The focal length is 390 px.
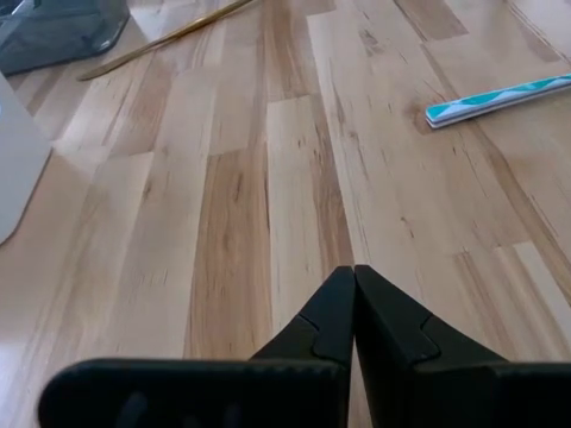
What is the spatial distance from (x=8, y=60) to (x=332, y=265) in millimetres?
441

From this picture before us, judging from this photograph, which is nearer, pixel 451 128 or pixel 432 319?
pixel 432 319

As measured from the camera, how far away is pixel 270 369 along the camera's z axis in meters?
0.035

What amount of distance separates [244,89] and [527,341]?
26.7 centimetres

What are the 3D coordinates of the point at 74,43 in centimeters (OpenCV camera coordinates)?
(-21.8, -17.7, 42.1)

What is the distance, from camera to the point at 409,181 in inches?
8.43

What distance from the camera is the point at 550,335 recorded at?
144 millimetres

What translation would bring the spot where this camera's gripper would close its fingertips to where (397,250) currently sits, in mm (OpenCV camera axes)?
(36, -2, 80)

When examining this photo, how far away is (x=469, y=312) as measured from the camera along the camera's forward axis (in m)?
0.159

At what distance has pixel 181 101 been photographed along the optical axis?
0.330 m

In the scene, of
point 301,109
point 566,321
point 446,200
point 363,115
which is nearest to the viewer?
point 566,321

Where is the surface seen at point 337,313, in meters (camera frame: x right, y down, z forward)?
(0.010, 0.019, 0.074)

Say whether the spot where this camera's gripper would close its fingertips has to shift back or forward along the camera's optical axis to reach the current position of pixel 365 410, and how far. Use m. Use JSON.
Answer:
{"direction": "forward", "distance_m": 0.038}

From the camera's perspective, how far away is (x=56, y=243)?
25.1 centimetres

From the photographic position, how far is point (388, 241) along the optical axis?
19.2 cm

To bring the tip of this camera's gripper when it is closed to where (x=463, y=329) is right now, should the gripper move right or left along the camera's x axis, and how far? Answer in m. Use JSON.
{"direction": "right", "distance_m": 0.054}

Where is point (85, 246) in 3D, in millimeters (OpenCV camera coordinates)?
(-120, 20, 243)

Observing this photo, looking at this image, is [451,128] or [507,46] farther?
[507,46]

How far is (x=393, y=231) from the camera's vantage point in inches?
7.68

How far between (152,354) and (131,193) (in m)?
0.122

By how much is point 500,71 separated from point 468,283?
175mm

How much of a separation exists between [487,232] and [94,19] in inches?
16.90

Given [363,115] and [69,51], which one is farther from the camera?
[69,51]

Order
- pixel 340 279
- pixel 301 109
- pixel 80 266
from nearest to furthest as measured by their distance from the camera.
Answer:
pixel 340 279
pixel 80 266
pixel 301 109

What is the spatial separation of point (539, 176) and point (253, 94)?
0.700ft

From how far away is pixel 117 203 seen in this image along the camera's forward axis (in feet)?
0.862

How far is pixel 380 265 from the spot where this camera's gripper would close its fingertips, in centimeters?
8.1
